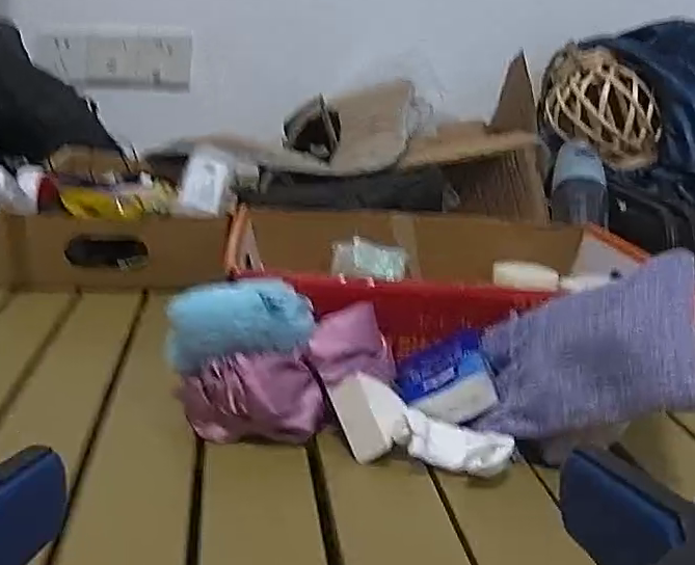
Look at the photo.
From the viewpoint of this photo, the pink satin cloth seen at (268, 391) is 15.9 inches away.
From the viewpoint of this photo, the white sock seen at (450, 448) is 15.5 inches away.
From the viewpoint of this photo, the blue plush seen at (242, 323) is 16.5 inches away.
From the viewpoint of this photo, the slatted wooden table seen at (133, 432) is 16.3 inches away.
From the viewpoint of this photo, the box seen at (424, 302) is 18.9 inches away.
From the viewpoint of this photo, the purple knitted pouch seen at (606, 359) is 15.1 inches away.
